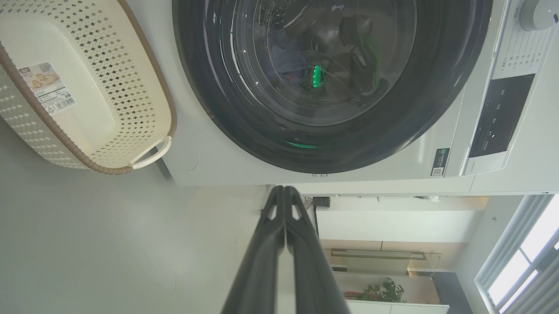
What distance separates the clothes at [286, 54] from the point at [484, 140]?
A: 44.9 centimetres
B: 75.4 centimetres
=> A: 44.9 centimetres
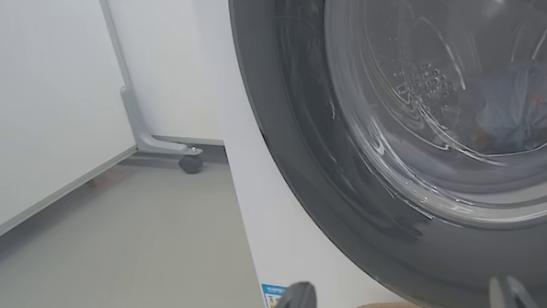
What distance separates the point at [512, 124] from the clothes at [512, 108]?
=> 1.9 centimetres
